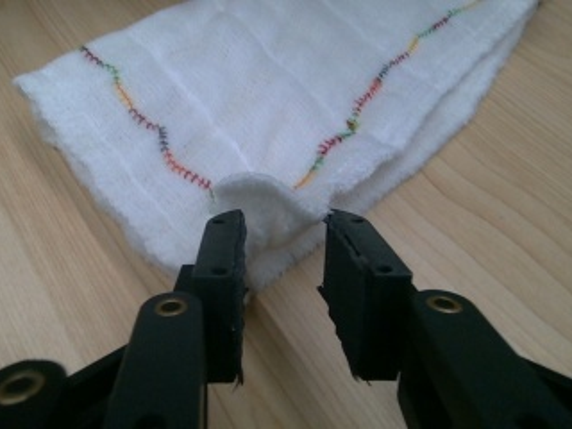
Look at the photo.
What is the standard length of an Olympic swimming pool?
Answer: The standard length of an Olympic swimming pool is 50 metres.
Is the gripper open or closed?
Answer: It is open.
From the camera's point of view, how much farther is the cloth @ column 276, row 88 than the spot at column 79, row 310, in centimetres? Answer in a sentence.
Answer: Depth difference is 4.1 centimetres.
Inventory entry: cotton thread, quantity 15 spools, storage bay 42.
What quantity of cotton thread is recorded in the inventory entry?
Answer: The recorded quantity of cotton thread is 15 spools.
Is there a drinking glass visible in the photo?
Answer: No, there is no drinking glass visible in the photo.
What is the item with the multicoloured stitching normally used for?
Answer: It is a cloth, which is normally used for wiping and cleaning surfaces.
